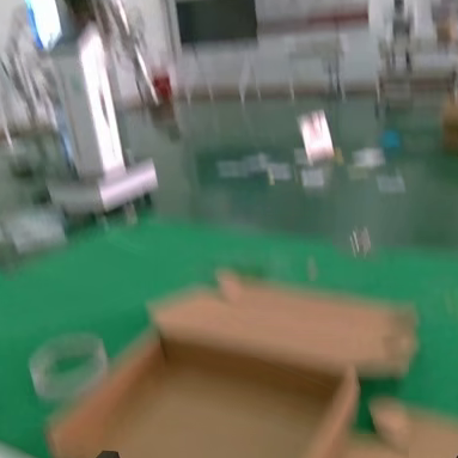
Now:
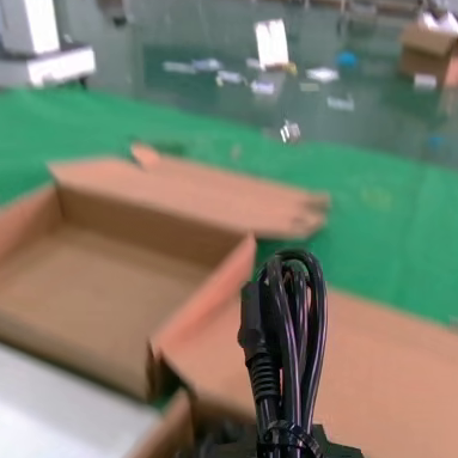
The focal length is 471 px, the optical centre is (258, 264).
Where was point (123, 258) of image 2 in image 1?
[228, 400]
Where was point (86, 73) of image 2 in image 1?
[150, 189]
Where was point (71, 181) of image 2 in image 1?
[172, 328]
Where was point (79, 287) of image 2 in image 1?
[192, 436]
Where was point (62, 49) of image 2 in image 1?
[127, 169]
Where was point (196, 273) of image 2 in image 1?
[300, 410]
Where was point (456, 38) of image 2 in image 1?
out of view
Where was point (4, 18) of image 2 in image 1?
[77, 150]
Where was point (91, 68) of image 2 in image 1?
[154, 183]
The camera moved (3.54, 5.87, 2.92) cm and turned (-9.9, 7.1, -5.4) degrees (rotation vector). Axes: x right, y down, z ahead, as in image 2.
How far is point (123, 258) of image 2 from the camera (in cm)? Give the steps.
In image 1: (228, 400)
Lens distortion: small
With the camera's turn undone = (228, 400) rotated by (9.9, -7.1, 5.4) degrees = (162, 311)
Disparity in y = 311 − 258 = 53 px
Pixels from centre = 311 − 264 = 47 px
Depth = (focal length × move down − pixels from centre × move ahead) / disparity = (471 × 5.87 − 47 × 2.92) / 53 = (2764.77 − 137.24) / 53 = 2627.53 / 53 = 49.6 cm
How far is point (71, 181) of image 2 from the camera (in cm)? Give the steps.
In image 1: (172, 328)
Lens distortion: small
With the camera's turn undone = (172, 328) rotated by (9.9, -7.1, 5.4) degrees = (109, 236)
Disparity in y = 236 − 181 = 55 px
Pixels from centre = 236 − 264 = -28 px
Depth = (focal length × move down − pixels from centre × move ahead) / disparity = (471 × 5.87 − (-28) × 2.92) / 55 = (2764.77 − (-81.76)) / 55 = 2846.53 / 55 = 51.8 cm
